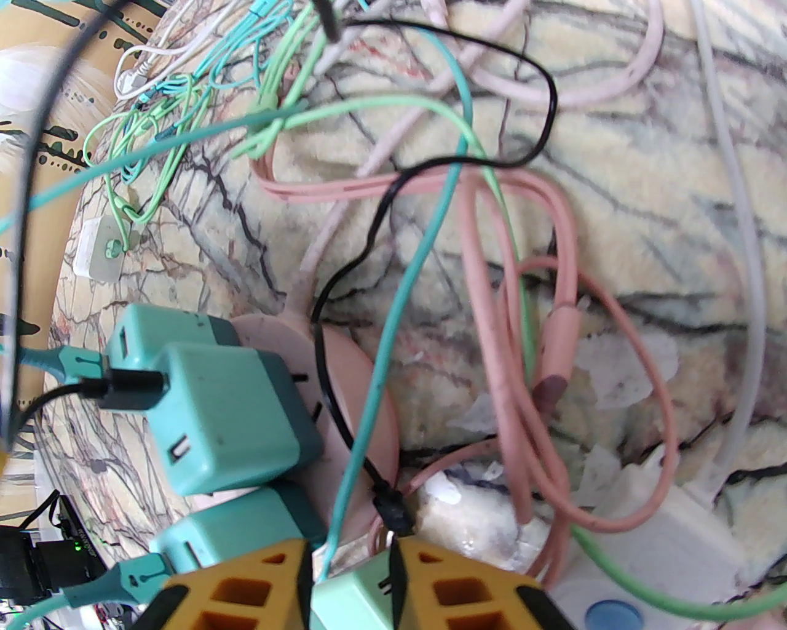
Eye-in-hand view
Measure the gap from the fingertips to the round pink socket near column 283, row 335.
(a) 8 cm
(b) 4 cm
a
